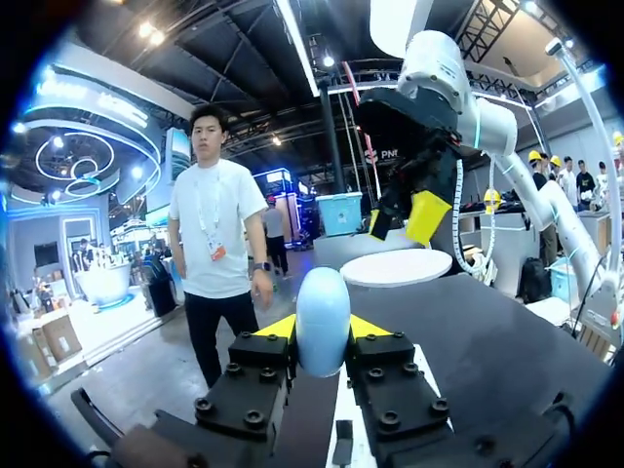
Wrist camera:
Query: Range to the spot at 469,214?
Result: Roughly 220.6 cm
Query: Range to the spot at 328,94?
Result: Roughly 264.6 cm
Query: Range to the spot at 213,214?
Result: Roughly 77.4 cm
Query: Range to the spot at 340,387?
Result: Roughly 27.2 cm
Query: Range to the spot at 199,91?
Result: Roughly 312.0 cm
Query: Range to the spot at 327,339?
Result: Roughly 7.5 cm
